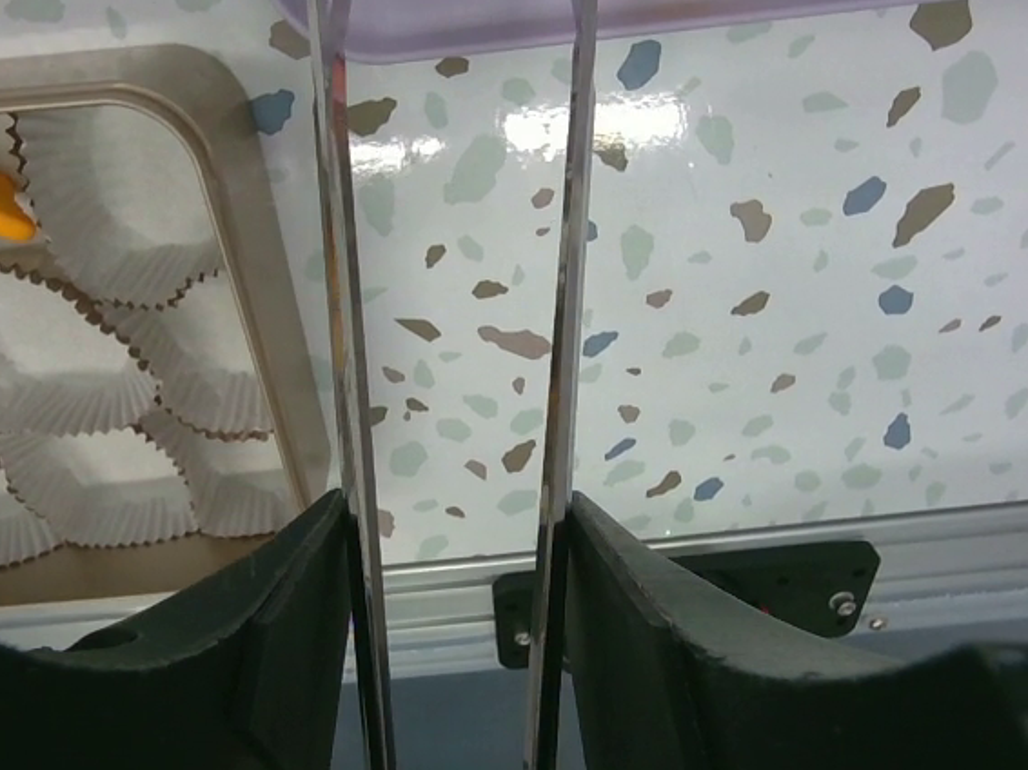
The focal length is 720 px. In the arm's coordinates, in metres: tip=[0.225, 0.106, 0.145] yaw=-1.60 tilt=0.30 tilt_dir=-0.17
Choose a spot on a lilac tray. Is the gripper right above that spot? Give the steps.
Lilac tray: pixel (405, 15)
Where the gripper would land: (443, 262)
Offset right in the image ~ -0.010 m
Offset up in the image ~ 0.082 m
Image right, in the arm's axes = (cos(yaw), sin(yaw)) = (cos(-1.60), sin(-1.60)) = (-0.029, -1.000)
Image up, in the arm's axes = (-sin(yaw), cos(yaw)) = (1.000, -0.029)
Move = offset right * image right + offset up * image up = -0.010 * (-0.029, -1.000) + 0.082 * (1.000, -0.029) = (0.082, 0.008) m
Goal = tip + move = (0.225, 0.106) + (0.082, 0.008) = (0.307, 0.114) m
Distance to move = sqrt(0.082**2 + 0.008**2) = 0.082 m
Lined up (within 0.02 m)? 0.082 >= 0.02, so no
